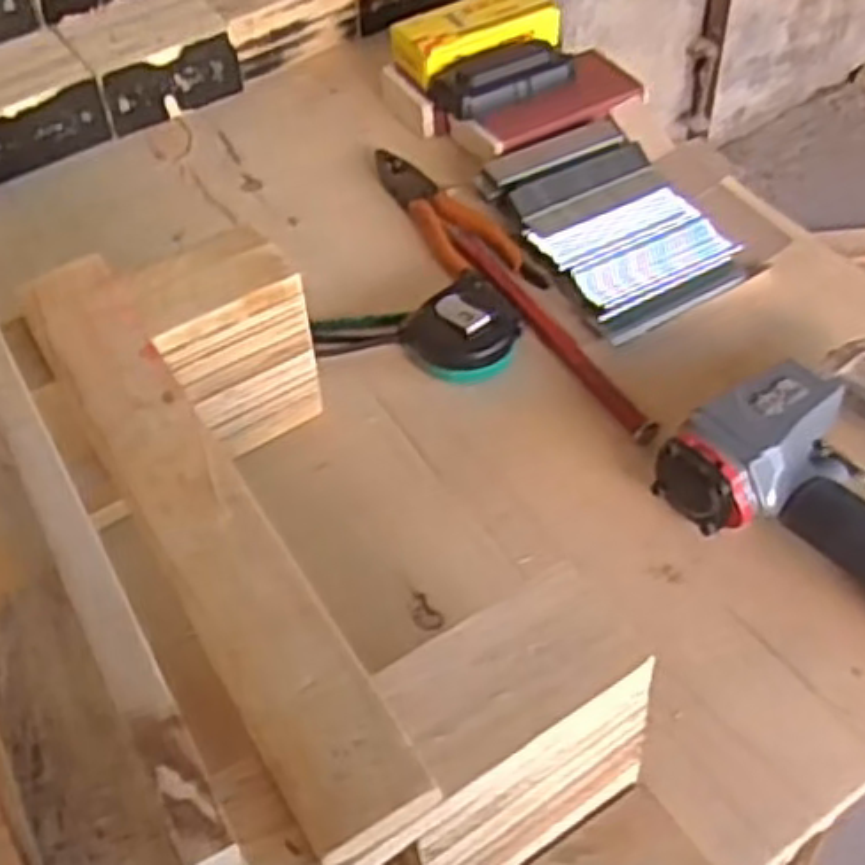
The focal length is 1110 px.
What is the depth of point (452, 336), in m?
0.70
